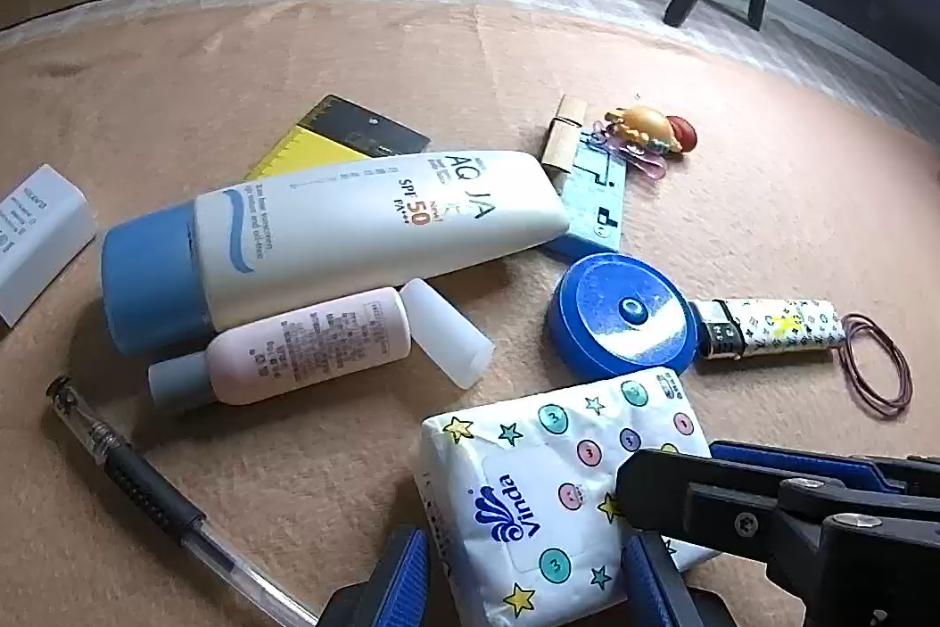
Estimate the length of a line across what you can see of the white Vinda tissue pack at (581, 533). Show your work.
Actual size ≈ 5.3 cm
Edge pixels: (541, 393), (604, 609)
Size in the image = √((604 − 541)² + (609 − 393)²) = 225 px
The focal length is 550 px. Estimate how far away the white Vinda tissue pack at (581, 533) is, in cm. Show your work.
Depth = focal length × actual size / size in the image = 550 × 5.3 / 225 = 13.0 cm
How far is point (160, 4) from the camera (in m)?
0.20
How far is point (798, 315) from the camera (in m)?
0.20
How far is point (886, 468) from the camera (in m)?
0.12
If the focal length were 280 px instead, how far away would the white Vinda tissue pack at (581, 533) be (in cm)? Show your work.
Depth = focal length × actual size / size in the image = 280 × 5.3 / 225 = 6.6 cm
